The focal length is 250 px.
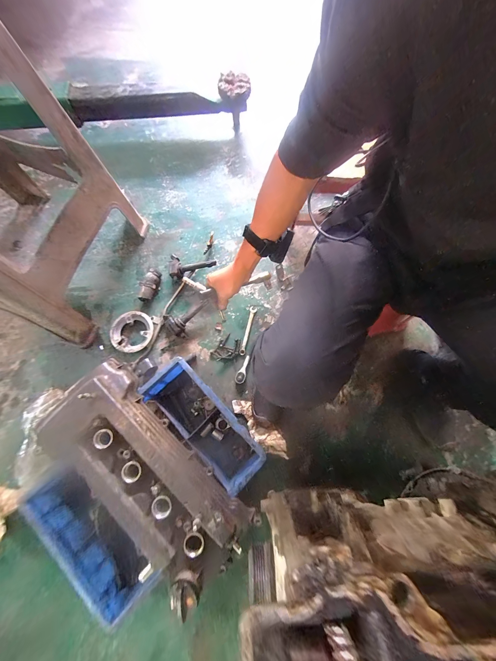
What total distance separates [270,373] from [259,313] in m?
0.178

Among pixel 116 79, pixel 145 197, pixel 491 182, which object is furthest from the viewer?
pixel 116 79

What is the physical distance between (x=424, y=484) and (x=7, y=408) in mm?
1093

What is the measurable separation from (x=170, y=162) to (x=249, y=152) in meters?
0.281

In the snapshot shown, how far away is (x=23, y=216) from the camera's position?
843 millimetres

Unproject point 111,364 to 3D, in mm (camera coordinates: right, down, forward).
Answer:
(-310, 78, 572)

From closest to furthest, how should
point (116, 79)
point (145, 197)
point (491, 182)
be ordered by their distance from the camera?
point (491, 182) < point (145, 197) < point (116, 79)

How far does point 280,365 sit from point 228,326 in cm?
18.6

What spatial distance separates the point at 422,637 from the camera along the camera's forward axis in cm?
15.2

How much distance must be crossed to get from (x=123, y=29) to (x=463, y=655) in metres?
2.002

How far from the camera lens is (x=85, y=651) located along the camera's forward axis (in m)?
0.551

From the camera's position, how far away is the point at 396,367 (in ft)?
2.223

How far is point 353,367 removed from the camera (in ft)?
2.331

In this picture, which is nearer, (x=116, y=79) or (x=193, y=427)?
(x=193, y=427)

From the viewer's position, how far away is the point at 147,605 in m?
0.571

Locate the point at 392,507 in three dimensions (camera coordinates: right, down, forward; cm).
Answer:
(24.9, 30.6, 43.4)

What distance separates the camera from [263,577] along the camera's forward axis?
38.3cm

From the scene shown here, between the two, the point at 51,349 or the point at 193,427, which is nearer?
the point at 193,427

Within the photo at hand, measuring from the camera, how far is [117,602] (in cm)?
49.6

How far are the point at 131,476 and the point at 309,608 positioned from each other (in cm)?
43.3

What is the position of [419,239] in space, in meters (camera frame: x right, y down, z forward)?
(0.285, -0.152, 0.419)

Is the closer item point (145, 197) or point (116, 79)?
point (145, 197)

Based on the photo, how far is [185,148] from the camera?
36.67 inches
